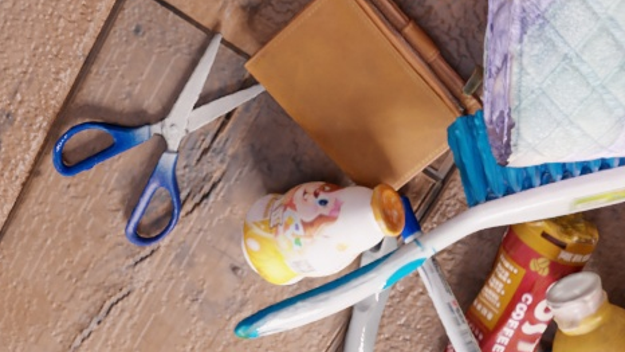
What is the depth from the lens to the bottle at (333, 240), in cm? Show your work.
Opposite edges: (241, 246), (404, 210)
Actual span parallel to the image plane: about 11.1 cm
Apparent span = sqrt((404 - 241)^2 + (246 - 210)^2) = 167 px
Focal length: about 1230 px
Distance = focal length * actual span / apparent span = 1230 * 11.1 / 167 = 81.8 cm
